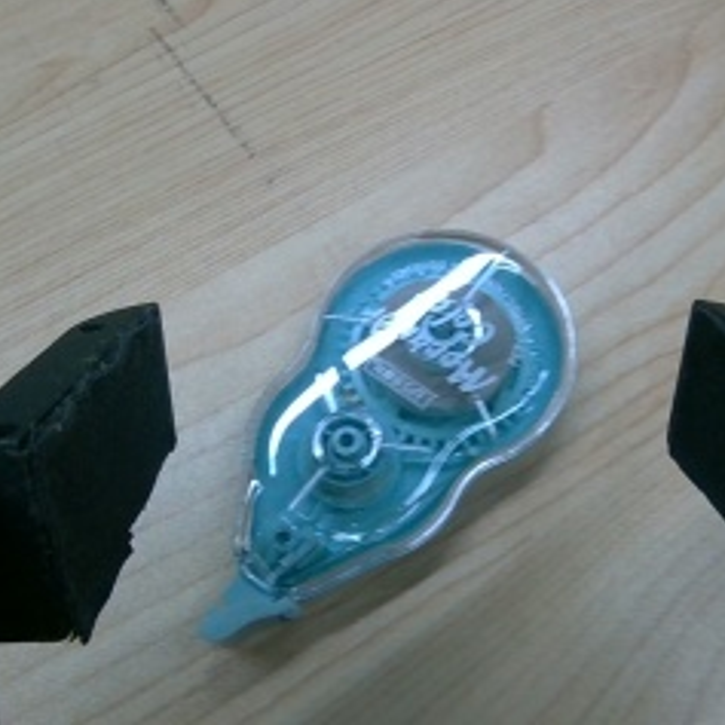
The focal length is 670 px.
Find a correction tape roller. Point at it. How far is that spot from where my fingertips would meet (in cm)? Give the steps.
Where the fingertips would meet: at (435, 370), depth ≈ 11.2 cm
Correction tape roller: at (411, 411), depth ≈ 12.2 cm
Forward = object depth - fingertip depth = 12.2 - 11.2 = 1.0 cm
Right of the fingertips ≈ -0.3 cm
Down from the fingertips ≈ 0.8 cm
Straight-line distance = sqrt(forward^2 + right^2 + down^2) = sqrt(1.0^2 + (-0.3)^2 + 0.8^2) = 1.3 cm
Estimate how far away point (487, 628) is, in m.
0.12
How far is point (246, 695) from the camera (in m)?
0.11
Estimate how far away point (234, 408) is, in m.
0.14
